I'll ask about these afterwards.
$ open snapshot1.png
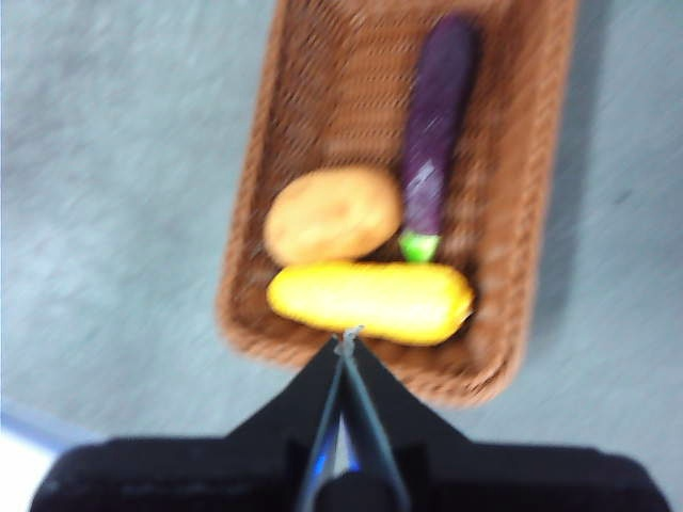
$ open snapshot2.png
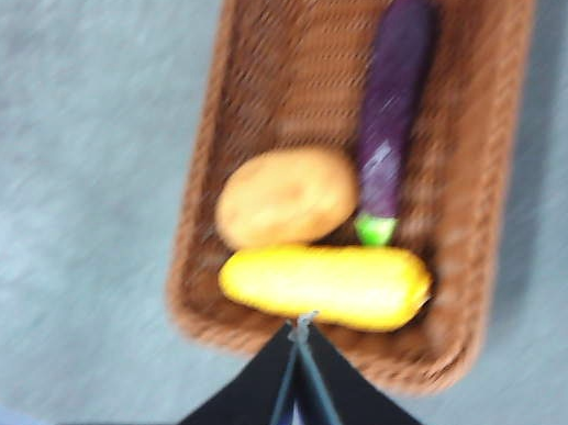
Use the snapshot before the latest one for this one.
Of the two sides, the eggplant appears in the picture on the right.
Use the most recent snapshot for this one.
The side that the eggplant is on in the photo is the right.
